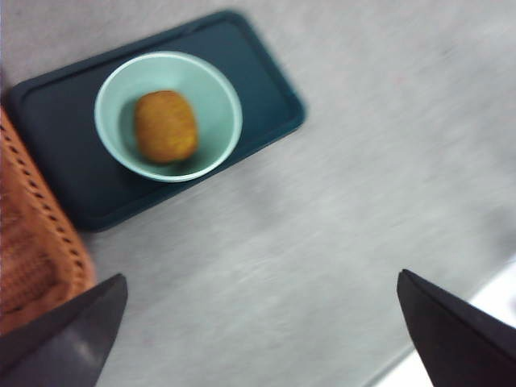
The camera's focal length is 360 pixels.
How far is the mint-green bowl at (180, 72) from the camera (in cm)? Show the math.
Physical size ≈ 12.4 cm
Opposite edges: (120, 67), (218, 165)
Size in the image = √((218 − 120)² + (165 − 67)²) = 139 px
Distance = focal length × physical size / size in the image = 360 × 12.4 / 139 = 32.1 cm
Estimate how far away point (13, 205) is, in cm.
31.7
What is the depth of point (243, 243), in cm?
36.4
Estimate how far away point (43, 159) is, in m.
0.336
